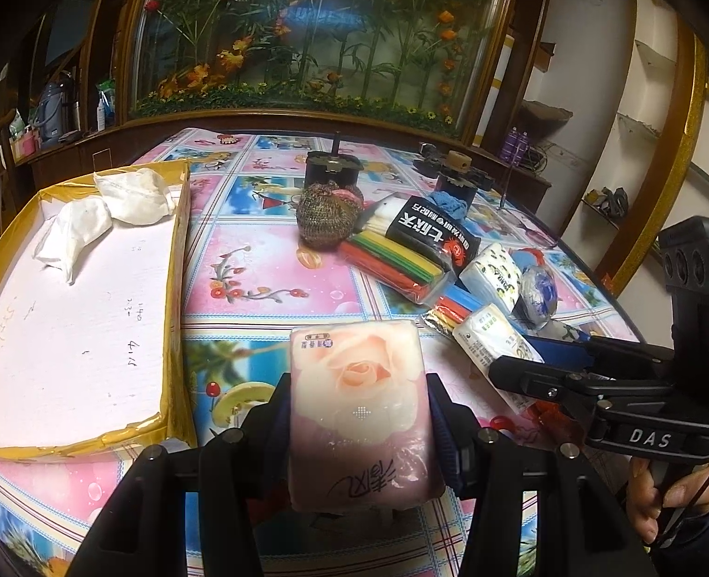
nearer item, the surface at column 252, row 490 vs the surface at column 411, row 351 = surface at column 252, row 490
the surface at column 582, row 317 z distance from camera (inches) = 10.6
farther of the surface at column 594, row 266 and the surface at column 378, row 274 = surface at column 594, row 266
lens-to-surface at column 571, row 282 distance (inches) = 12.9
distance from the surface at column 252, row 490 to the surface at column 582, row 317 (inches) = 14.7
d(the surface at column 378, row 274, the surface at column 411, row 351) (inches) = 4.7
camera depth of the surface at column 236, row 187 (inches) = 13.2
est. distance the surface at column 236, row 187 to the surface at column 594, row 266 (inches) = 60.8
